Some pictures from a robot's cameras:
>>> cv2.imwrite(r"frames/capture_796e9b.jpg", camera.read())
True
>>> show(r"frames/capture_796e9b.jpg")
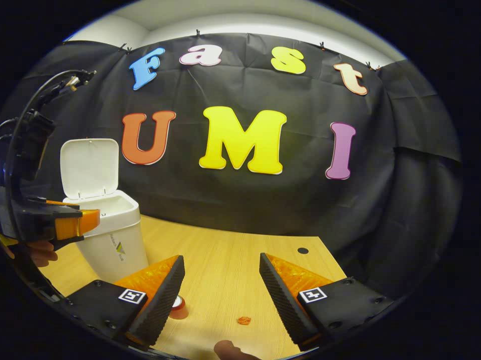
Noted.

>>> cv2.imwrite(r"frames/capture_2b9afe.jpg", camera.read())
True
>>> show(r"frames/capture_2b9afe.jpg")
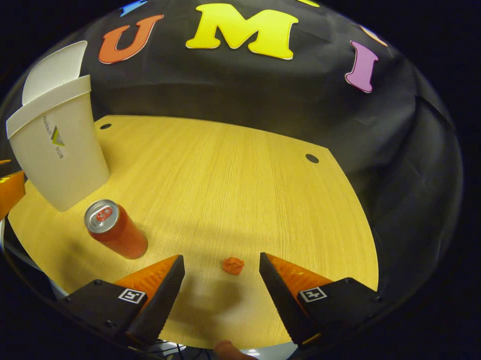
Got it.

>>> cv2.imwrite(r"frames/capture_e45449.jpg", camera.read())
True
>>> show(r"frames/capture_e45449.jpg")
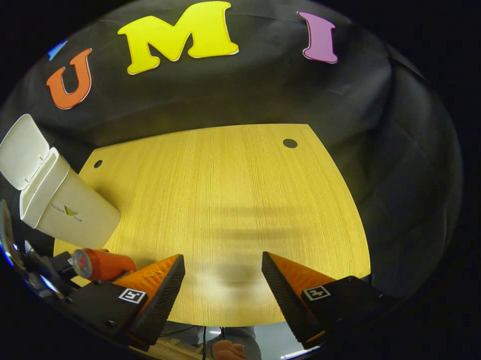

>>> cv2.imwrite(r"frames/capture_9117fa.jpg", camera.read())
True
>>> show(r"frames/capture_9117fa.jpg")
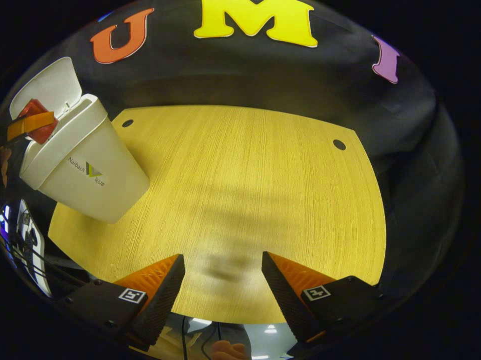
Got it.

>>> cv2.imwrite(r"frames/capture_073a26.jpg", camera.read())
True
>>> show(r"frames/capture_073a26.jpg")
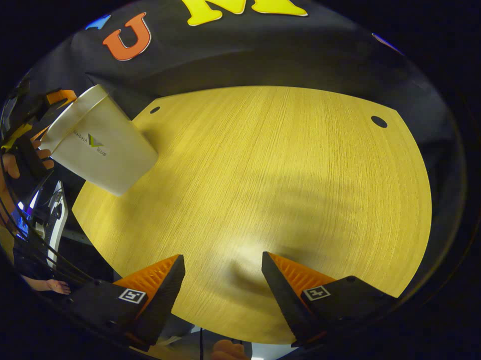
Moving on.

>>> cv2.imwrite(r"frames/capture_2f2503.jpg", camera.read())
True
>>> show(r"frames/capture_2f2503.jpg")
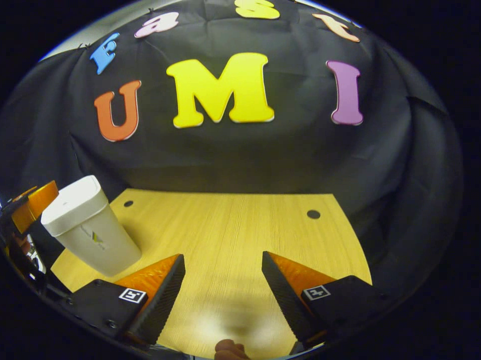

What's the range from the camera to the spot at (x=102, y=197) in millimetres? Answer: That's 264 millimeters.
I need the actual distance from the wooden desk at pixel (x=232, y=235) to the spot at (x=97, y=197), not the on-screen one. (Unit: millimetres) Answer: Somewhere around 406 millimeters.
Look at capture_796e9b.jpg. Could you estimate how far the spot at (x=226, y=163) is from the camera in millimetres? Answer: Roughly 686 millimeters.
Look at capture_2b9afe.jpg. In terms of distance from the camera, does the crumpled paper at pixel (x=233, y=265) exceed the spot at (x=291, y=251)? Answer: No
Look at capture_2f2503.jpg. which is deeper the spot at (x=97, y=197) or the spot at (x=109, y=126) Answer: The spot at (x=109, y=126) is further away.
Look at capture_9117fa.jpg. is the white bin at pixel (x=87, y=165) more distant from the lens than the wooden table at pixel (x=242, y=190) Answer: No
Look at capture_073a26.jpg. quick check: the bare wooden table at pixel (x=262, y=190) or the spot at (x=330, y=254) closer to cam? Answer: The spot at (x=330, y=254) is closest.
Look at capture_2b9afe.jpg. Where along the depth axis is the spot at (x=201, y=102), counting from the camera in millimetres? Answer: 525 millimeters, roughly.
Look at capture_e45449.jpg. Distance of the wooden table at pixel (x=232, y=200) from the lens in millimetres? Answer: Roughly 420 millimeters.
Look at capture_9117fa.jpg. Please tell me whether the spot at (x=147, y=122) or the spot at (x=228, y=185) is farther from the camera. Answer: The spot at (x=147, y=122) is deeper.
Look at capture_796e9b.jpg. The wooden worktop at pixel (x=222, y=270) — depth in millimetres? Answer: 457 millimeters, roughly.
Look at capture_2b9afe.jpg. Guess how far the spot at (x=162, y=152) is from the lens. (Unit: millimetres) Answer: Its depth is about 396 millimeters.
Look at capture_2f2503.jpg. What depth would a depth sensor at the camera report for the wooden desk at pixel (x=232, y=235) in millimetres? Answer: 483 millimeters or so.
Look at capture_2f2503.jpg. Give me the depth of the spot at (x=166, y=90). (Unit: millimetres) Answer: It's about 464 millimeters away.
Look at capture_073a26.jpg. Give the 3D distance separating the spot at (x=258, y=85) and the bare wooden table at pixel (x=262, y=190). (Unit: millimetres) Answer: Somewhere around 458 millimeters.
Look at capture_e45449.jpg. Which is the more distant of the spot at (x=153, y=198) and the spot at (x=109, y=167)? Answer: the spot at (x=109, y=167)
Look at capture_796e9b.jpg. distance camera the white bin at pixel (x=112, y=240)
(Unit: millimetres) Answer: About 251 millimeters.
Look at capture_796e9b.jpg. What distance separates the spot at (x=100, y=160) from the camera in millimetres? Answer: I'd estimate 338 millimeters.
